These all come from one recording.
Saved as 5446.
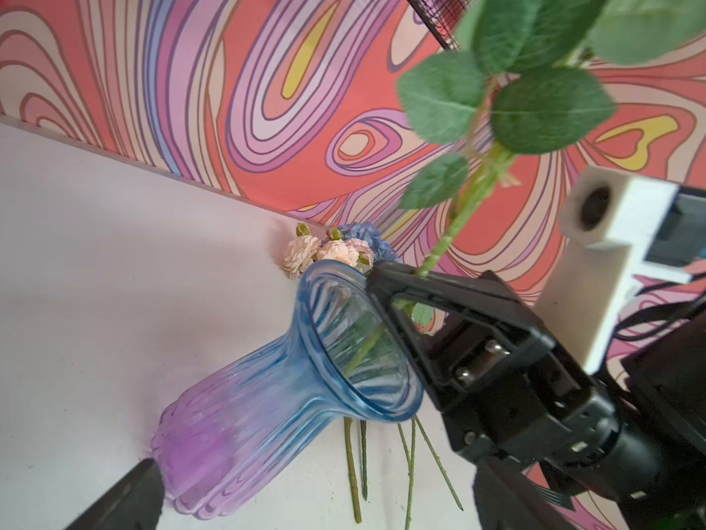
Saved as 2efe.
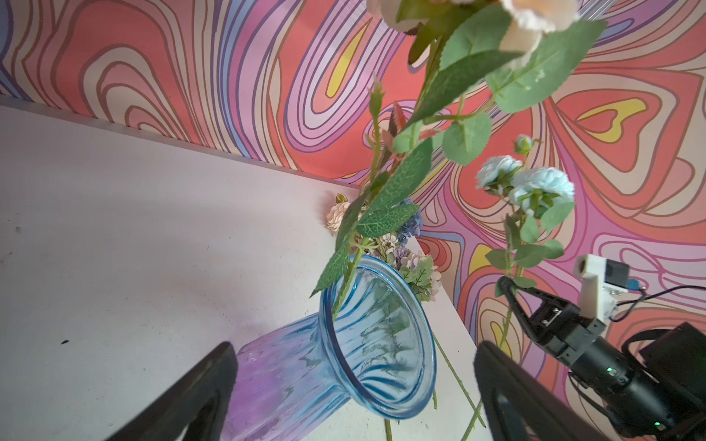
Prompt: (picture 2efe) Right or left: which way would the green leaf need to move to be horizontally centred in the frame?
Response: left

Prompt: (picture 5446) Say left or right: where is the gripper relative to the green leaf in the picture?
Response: left

